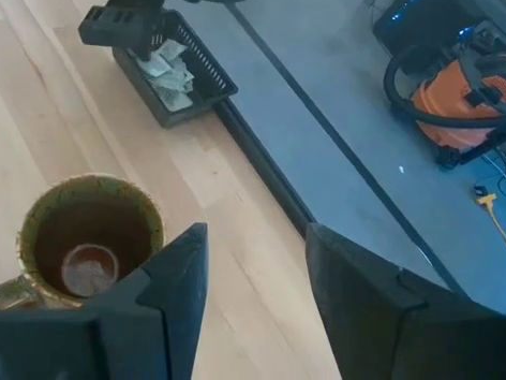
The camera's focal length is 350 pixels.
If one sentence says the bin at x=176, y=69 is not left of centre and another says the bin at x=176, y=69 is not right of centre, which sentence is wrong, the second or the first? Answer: The first.
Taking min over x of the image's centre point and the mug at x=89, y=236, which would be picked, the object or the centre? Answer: The object.
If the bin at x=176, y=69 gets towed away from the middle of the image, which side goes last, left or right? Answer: Right.
